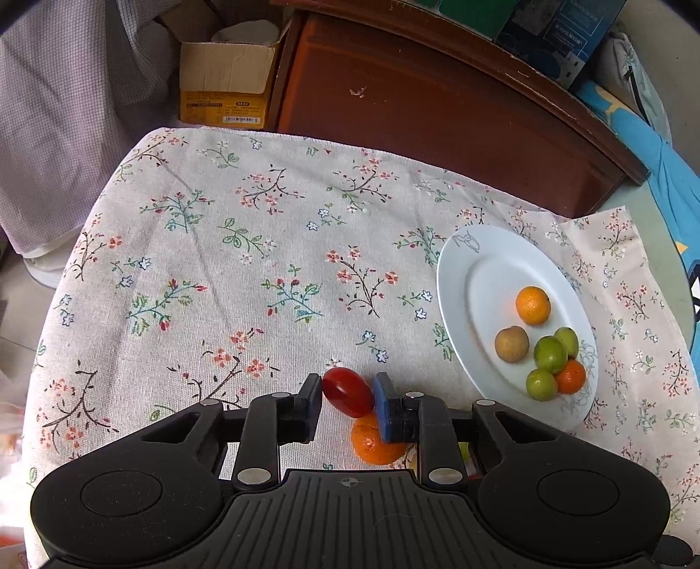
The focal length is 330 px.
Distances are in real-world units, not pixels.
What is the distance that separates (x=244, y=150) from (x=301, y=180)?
2.50 inches

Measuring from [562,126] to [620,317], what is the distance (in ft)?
0.846

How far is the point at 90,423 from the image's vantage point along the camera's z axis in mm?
122

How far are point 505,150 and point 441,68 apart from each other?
12.5cm

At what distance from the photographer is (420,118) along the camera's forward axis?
0.275m

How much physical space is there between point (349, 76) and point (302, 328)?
21.9 centimetres

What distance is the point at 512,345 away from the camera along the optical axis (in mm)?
216

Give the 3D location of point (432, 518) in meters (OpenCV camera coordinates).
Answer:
(0.014, 0.039, 0.048)

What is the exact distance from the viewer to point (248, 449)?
70 mm

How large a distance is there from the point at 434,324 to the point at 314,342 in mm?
89

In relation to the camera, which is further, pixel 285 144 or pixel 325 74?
pixel 285 144

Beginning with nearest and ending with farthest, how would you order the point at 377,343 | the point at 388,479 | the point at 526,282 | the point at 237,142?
the point at 388,479
the point at 377,343
the point at 237,142
the point at 526,282

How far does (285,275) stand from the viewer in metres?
0.214

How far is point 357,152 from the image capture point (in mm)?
300

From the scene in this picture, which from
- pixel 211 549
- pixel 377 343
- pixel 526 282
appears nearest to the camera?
pixel 211 549

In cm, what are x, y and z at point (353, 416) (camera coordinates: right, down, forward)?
(0.1, 5.5, 15.0)

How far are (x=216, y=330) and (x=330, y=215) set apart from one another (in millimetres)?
132

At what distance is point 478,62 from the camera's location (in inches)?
8.12

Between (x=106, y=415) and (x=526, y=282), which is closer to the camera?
(x=106, y=415)

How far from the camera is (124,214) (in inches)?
7.51

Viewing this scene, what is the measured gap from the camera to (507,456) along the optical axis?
0.064m

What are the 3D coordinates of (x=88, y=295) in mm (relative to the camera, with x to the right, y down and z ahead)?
(-164, -4, 154)

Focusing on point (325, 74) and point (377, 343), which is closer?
point (377, 343)
